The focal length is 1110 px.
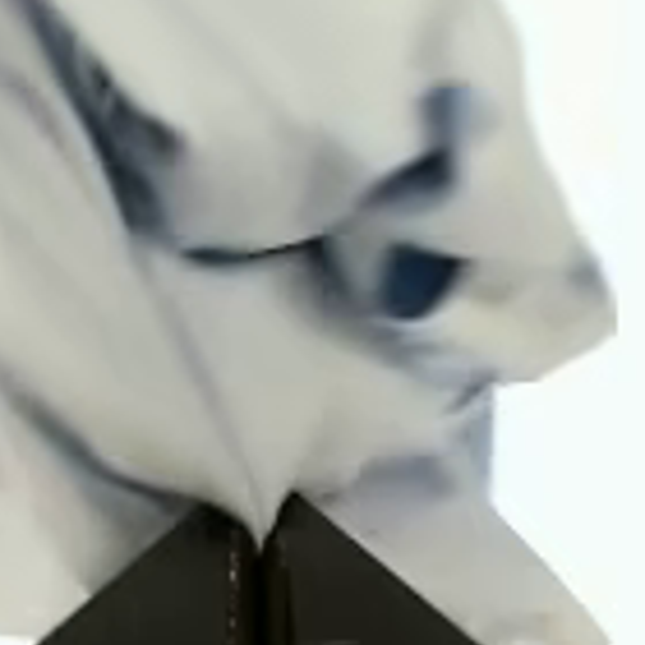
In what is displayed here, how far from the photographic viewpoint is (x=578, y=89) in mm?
283

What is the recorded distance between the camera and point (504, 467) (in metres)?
0.297

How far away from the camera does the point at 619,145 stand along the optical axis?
0.286 meters

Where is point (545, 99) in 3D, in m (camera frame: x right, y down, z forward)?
(0.056, -0.057, 0.287)

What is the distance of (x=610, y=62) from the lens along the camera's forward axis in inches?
11.12

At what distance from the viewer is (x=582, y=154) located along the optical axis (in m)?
0.289

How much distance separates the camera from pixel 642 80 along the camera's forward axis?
0.284 m

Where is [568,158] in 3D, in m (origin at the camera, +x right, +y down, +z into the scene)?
(0.062, -0.042, 0.289)

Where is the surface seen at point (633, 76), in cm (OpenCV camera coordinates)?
(7.7, -6.1, 28.3)

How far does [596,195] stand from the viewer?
291 millimetres

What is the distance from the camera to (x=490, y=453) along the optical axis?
0.296 meters

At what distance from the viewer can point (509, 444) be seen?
0.972ft
